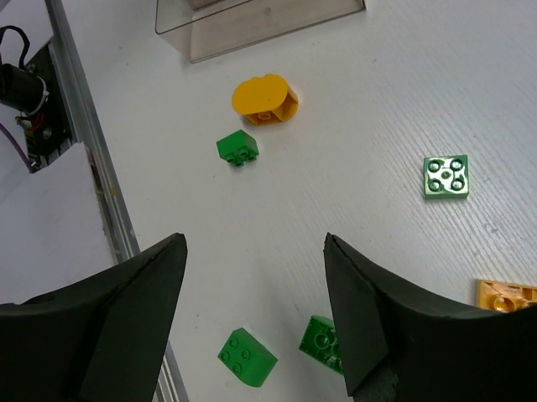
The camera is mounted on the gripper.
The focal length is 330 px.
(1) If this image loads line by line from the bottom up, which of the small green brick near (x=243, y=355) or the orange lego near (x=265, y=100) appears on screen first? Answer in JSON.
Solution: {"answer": "the small green brick"}
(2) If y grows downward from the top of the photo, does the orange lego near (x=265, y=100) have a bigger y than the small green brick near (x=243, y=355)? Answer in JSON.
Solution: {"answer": "no"}
